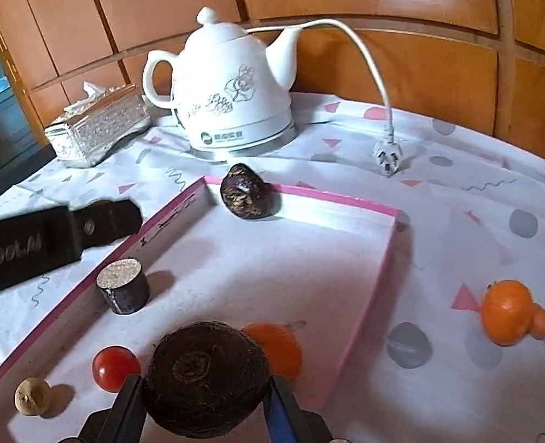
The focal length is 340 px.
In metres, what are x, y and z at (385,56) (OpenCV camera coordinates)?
(0.159, -0.227, 0.401)

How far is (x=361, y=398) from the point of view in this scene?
0.157 metres

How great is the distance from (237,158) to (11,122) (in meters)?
4.233

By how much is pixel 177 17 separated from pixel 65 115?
10.77 inches

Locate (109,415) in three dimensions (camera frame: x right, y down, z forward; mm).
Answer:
(-44, 53, 73)

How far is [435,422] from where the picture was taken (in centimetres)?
14.1

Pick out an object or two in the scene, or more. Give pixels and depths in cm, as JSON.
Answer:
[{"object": "dark purple round fruit", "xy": [206, 384], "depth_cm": 9.4}, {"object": "dark cylinder", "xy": [124, 286], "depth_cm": 21.0}, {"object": "red tomato", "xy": [115, 368], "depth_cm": 15.9}, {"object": "dark wrinkled fruit", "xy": [246, 194], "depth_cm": 27.3}, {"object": "beige nut", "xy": [33, 395], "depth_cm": 14.5}]

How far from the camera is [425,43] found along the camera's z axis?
0.358m

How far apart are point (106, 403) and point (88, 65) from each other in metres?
0.893

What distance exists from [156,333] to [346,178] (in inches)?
8.48

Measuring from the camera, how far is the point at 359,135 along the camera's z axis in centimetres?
42.7

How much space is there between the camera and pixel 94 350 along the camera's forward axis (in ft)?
0.642

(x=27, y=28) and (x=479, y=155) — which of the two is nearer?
(x=479, y=155)

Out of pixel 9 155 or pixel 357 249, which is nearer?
pixel 357 249

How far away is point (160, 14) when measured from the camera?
545mm

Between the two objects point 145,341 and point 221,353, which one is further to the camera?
point 145,341

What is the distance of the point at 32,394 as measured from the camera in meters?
0.145

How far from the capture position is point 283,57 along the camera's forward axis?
378 mm
